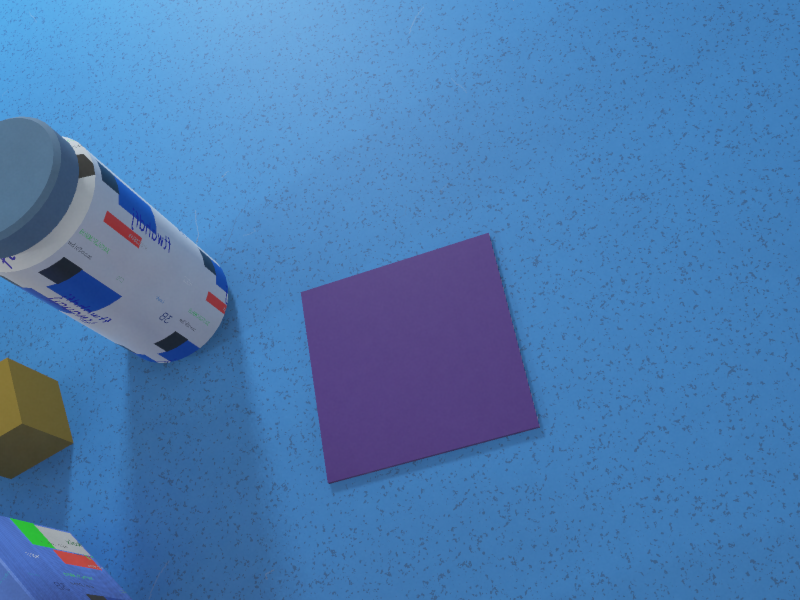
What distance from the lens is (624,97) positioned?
1.398 feet

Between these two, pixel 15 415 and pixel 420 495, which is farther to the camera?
pixel 15 415

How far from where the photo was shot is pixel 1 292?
0.503 m

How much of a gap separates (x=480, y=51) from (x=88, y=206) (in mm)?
228

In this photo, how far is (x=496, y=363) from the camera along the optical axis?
39.0cm

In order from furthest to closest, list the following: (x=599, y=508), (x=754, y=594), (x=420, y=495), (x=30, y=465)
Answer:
(x=30, y=465)
(x=420, y=495)
(x=599, y=508)
(x=754, y=594)

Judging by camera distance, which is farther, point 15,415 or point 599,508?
point 15,415

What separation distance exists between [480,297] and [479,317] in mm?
10

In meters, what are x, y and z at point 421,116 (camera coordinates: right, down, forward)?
(0.011, -0.098, 0.460)

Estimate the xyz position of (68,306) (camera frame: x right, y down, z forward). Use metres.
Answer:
(-0.144, 0.003, 0.375)

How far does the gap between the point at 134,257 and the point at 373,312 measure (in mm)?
115

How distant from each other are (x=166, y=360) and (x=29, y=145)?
5.41 inches

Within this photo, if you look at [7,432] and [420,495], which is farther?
[7,432]

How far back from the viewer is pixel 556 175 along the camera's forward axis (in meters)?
0.421

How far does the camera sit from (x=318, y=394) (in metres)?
0.412

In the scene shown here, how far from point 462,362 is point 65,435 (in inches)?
8.26

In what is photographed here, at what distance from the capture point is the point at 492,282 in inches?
16.01

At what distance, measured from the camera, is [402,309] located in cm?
41.6

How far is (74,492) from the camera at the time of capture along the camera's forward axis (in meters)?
0.435

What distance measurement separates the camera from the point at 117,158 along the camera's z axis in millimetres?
517

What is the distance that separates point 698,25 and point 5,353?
40.9 cm

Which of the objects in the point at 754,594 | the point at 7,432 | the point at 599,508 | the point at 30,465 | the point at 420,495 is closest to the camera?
the point at 754,594

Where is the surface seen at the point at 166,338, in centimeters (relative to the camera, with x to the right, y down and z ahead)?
(-11.3, 1.9, 41.8)
